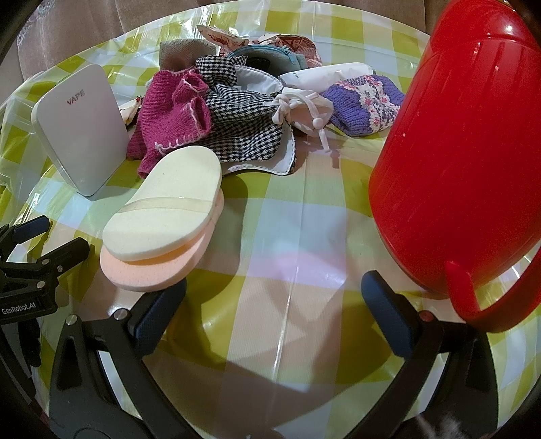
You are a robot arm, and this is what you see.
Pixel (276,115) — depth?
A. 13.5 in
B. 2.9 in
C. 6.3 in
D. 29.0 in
C. 6.3 in
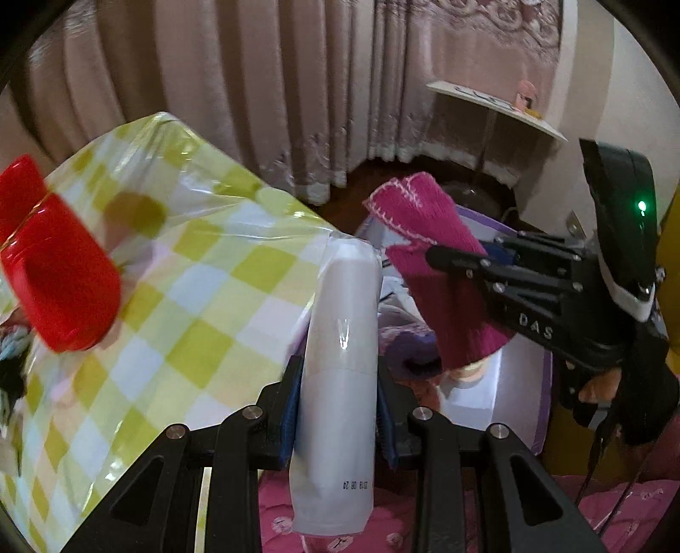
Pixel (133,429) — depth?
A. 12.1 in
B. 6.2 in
B. 6.2 in
